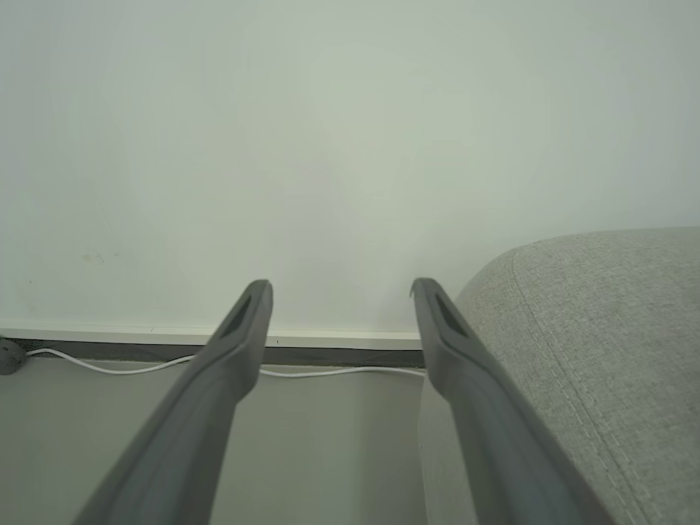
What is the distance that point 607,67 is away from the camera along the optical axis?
1.035ft

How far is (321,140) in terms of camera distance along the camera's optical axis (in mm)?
359

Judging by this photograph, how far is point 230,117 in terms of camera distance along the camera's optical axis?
0.347m

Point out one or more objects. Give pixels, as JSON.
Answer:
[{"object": "white cable", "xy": [156, 368]}]

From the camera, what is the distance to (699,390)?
0.452 ft

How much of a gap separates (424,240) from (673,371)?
287 mm

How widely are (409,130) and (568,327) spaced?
23.8cm

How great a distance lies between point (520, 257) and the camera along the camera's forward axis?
24.8 centimetres

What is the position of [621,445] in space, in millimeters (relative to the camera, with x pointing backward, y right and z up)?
(-136, 101, -68)

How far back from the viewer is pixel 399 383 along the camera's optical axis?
0.497 metres

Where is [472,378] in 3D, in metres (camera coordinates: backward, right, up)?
(-0.078, 0.026, -0.024)

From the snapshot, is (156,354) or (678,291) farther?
(156,354)

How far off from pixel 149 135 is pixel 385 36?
0.248 metres

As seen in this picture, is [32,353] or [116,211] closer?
[116,211]

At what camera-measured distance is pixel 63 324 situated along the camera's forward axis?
51.2cm

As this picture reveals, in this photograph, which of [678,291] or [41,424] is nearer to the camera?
[678,291]

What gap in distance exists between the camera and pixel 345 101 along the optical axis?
33.9cm

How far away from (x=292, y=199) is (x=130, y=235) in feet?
0.690
